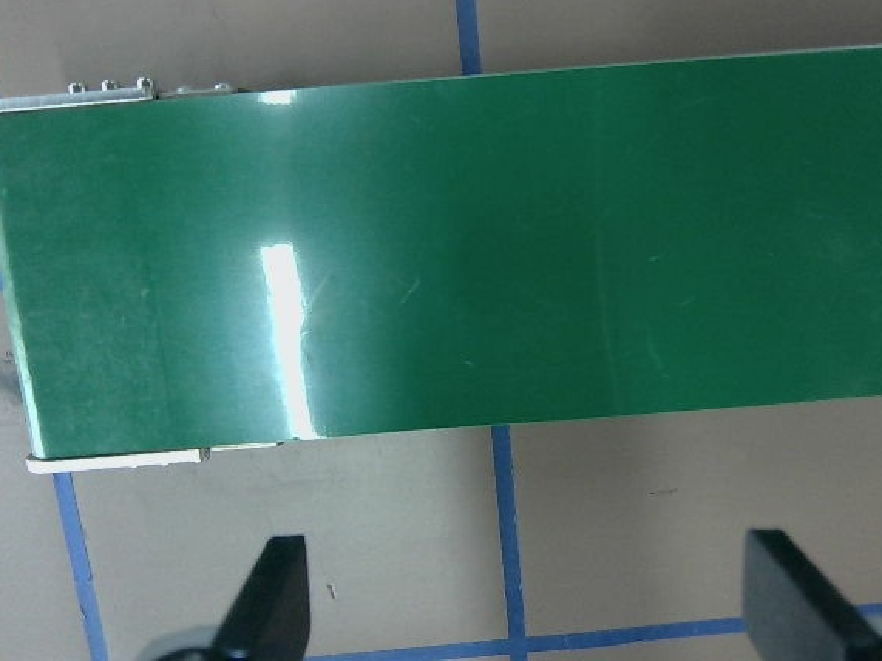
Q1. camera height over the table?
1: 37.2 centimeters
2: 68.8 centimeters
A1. 1: 37.2 centimeters

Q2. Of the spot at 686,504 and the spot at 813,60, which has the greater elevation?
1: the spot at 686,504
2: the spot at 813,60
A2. 2: the spot at 813,60

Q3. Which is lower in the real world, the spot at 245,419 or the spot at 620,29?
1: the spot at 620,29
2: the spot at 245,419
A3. 1: the spot at 620,29

